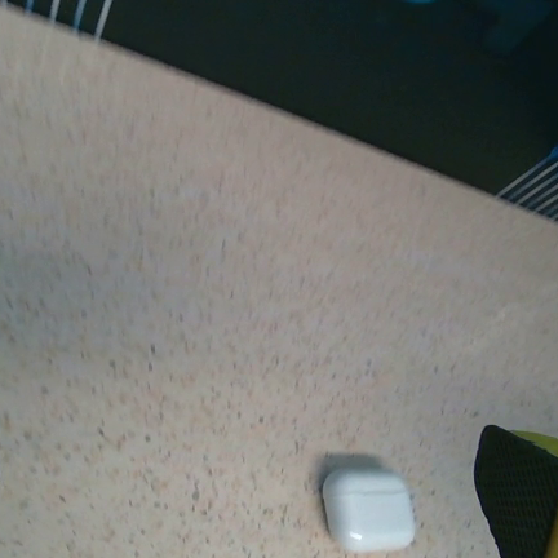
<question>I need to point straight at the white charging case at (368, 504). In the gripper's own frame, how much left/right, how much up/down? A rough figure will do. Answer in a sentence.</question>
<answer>It's 3 in right and 7 in down in the gripper's frame.</answer>
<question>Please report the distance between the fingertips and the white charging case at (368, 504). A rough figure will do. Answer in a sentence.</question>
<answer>The straight-line distance between the gripper tips and the white charging case is 9 in.</answer>
